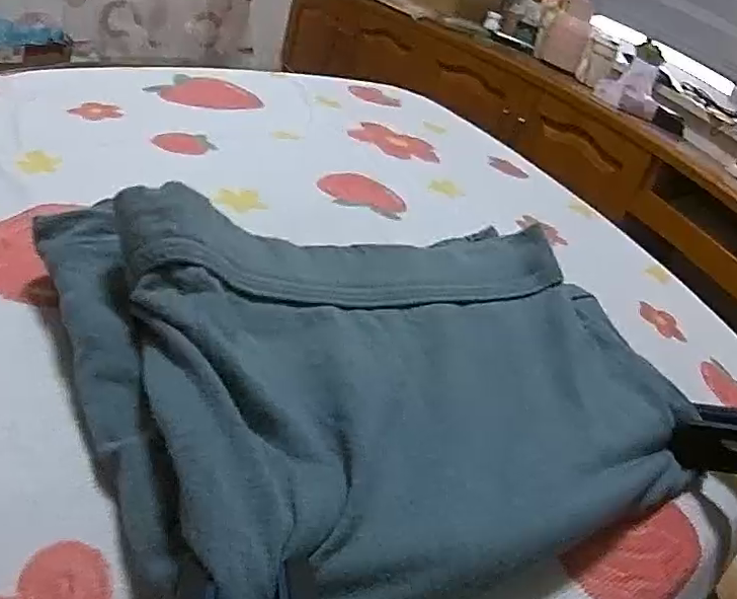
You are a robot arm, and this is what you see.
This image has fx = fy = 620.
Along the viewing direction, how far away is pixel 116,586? 122 mm.
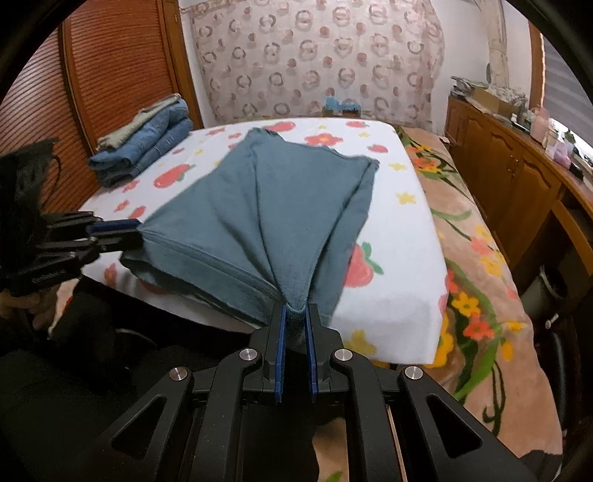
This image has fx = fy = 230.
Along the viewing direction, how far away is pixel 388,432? 43 mm.
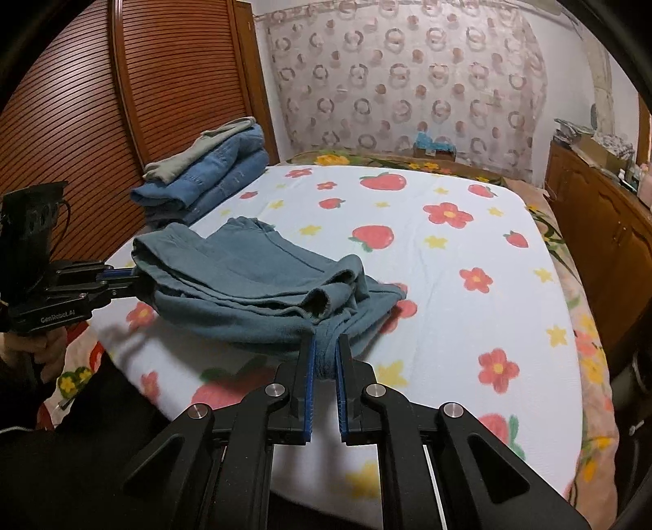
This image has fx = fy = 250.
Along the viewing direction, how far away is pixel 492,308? 184 mm.
